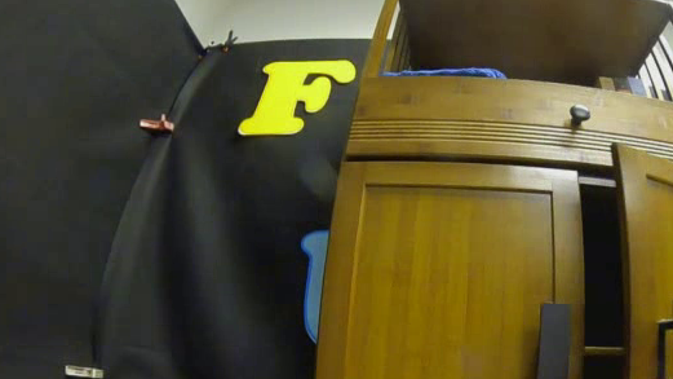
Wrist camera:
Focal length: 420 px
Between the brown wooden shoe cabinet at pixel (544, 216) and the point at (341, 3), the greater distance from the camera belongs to the point at (341, 3).
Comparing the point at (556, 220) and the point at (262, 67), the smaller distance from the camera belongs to the point at (556, 220).
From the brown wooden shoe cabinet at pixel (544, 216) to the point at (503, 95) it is 204 mm.
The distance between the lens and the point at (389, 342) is 393 mm.
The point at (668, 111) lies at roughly 433 mm from the camera.
